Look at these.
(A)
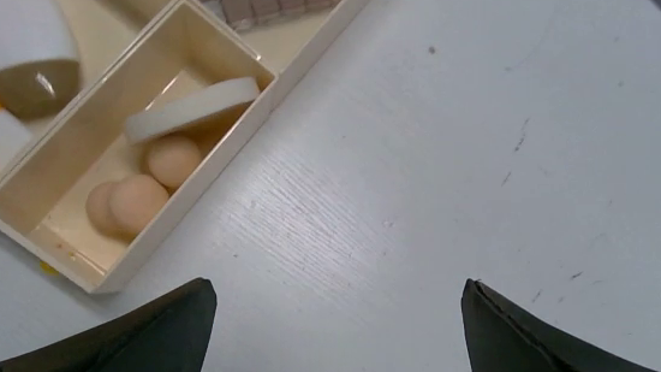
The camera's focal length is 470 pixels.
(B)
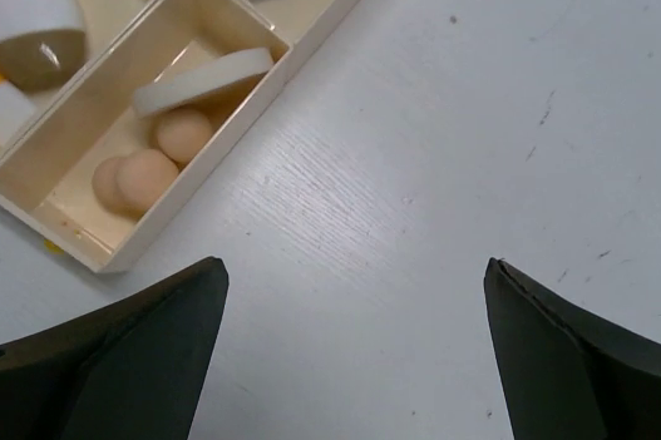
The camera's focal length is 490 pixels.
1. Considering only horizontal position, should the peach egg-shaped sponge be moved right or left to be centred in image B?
right
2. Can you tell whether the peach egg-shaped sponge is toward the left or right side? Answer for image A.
left
